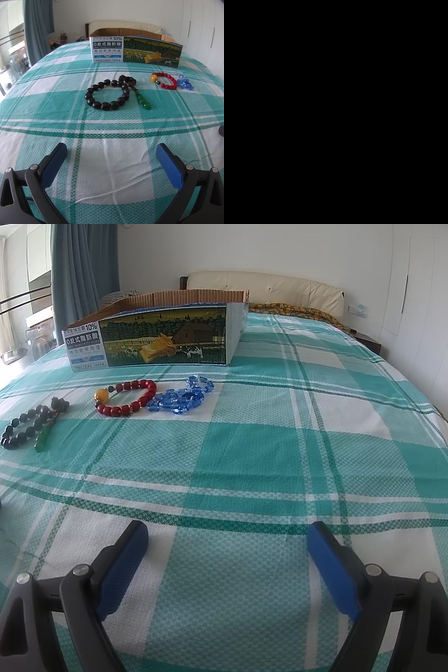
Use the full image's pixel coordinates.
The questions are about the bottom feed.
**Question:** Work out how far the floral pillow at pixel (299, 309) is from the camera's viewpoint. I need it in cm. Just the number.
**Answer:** 186.4

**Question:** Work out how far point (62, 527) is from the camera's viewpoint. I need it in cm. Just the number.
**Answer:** 11.2

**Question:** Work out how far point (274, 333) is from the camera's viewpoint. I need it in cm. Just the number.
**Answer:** 44.3

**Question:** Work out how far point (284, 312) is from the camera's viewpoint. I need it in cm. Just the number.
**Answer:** 185.2

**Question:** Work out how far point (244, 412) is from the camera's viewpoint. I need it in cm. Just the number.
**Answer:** 20.2

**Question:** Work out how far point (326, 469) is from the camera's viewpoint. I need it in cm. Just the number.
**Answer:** 15.0

